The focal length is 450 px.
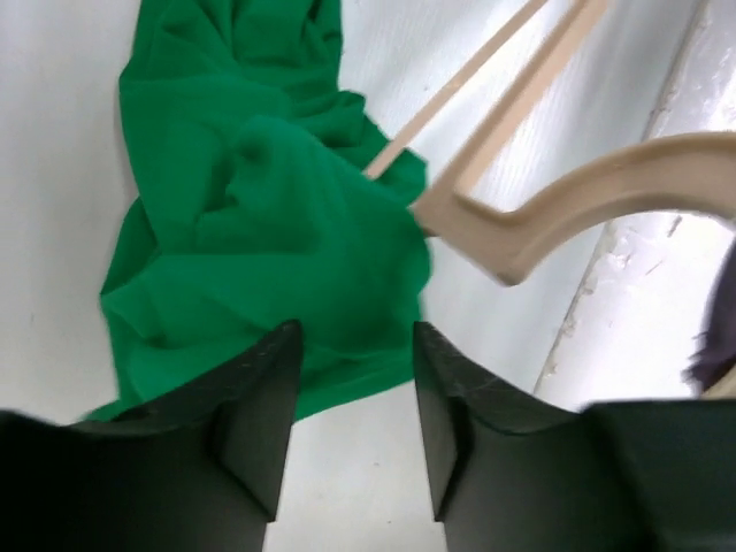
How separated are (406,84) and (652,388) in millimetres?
351

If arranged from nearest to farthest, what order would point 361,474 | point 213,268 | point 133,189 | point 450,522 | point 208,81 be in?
point 450,522 → point 213,268 → point 208,81 → point 133,189 → point 361,474

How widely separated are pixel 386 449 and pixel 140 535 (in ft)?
1.25

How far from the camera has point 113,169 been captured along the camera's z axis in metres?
0.32

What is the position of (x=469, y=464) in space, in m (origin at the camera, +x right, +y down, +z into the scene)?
(0.015, 0.028, 0.070)

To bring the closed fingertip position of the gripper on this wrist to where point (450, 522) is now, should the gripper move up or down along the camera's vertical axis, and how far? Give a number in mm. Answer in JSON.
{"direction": "down", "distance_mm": 33}

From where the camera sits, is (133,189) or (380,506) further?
(380,506)

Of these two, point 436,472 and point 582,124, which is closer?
point 436,472

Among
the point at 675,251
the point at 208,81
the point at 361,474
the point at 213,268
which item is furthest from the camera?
the point at 361,474

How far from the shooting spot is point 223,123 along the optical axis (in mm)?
277

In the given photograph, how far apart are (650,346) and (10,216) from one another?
53.3cm

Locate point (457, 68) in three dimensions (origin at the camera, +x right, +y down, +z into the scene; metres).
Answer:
(0.062, -0.154, 0.322)

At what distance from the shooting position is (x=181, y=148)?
0.921 feet

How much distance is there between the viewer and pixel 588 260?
375 mm

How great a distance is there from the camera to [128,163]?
323 millimetres

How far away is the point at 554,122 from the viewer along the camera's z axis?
1.113ft

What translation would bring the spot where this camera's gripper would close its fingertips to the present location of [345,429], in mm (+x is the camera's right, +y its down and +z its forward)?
(-17, 116, 255)

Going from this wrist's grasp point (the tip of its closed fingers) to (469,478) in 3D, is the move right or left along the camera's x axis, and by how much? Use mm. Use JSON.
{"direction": "right", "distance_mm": 22}

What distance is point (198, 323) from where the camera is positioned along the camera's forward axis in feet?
0.87

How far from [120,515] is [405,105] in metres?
0.32

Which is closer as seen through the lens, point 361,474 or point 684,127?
point 684,127

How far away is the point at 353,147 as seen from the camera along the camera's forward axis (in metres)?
0.30

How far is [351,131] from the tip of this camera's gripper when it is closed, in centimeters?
19.3

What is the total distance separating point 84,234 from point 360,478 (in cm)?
31.4

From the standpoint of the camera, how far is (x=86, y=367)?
0.37m

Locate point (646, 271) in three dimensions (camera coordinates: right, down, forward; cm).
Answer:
(23.4, -0.9, 38.0)

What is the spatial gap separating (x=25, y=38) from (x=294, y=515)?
17.18 inches
